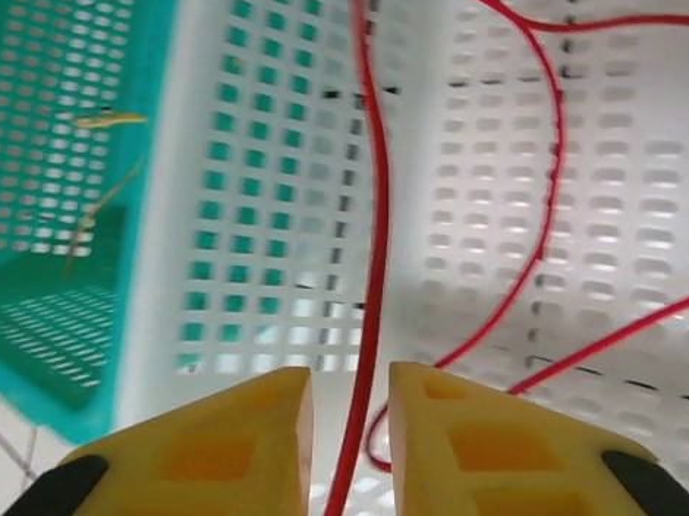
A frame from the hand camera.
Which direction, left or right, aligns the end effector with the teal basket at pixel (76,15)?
left
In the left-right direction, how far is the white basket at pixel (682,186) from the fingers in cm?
right: 10.6 cm
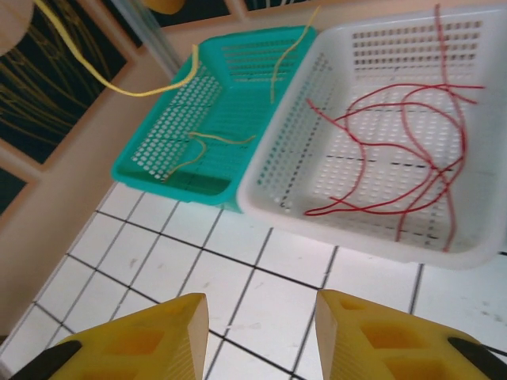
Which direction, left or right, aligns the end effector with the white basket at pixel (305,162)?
right
